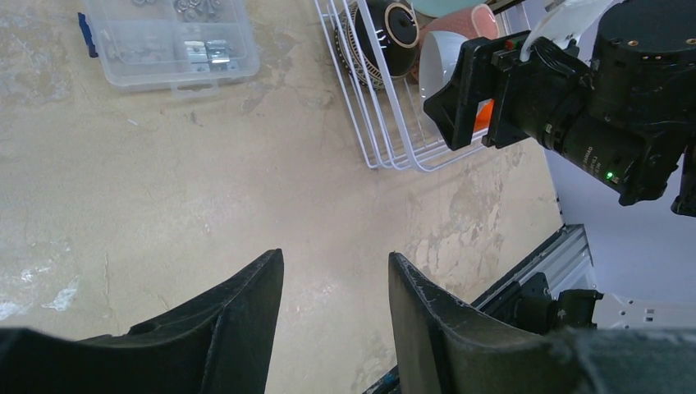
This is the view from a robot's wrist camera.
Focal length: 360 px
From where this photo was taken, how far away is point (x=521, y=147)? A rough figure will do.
680 mm
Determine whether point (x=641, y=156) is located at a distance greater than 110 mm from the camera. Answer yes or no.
Yes
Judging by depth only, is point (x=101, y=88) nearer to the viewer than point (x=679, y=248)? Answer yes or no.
Yes
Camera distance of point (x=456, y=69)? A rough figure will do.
297 mm
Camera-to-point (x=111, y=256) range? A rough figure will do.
309 mm
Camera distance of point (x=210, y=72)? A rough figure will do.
340 mm
